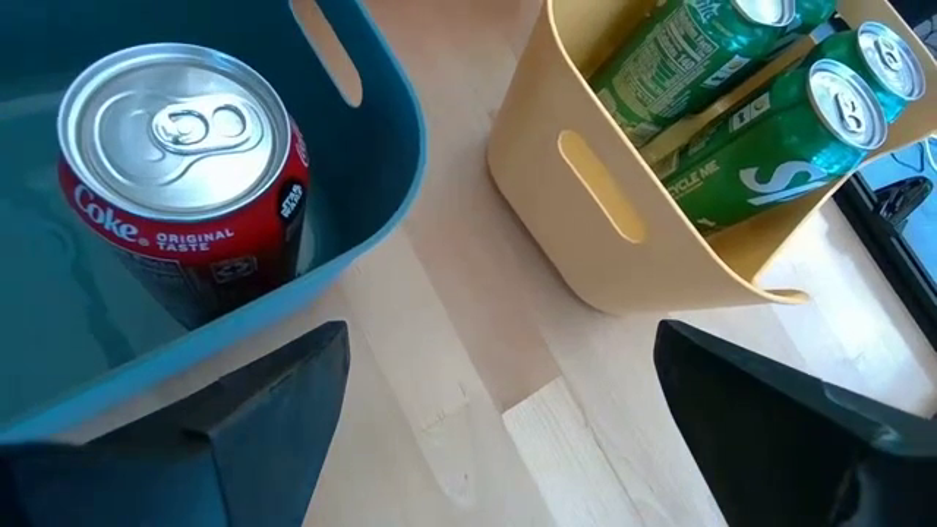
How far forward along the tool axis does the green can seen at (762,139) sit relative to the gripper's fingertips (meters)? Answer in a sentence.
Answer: Along the tool axis, the green can seen at (762,139) sits beyond the tool tip by 0.169 m.
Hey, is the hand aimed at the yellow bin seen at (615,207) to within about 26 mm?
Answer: no
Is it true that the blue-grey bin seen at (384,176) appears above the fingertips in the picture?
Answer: Yes.
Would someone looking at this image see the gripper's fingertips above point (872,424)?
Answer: Yes.
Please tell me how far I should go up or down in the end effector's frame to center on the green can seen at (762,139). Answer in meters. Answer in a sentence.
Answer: The up/down offset of the green can seen at (762,139) from the tool axis, in the gripper's own frame, is 0.029 m up.
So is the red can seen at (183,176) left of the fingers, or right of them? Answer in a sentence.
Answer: From the hand's current position, the red can seen at (183,176) is to the left.
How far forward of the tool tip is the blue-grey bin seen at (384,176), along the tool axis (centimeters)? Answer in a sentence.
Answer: The along-axis distance from the fingertips to the blue-grey bin seen at (384,176) works out to 9.8 cm.
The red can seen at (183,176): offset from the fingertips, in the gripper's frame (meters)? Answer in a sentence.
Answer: The TCP reaches the red can seen at (183,176) after a tool-frame translation of 0.087 m left, 0.033 m up and 0.031 m forward.
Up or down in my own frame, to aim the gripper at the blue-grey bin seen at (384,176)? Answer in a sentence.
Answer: To aim directly at the blue-grey bin seen at (384,176), the end effector must shift, in its own frame, up.
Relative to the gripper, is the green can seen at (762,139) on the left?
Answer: no
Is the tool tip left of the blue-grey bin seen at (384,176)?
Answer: no
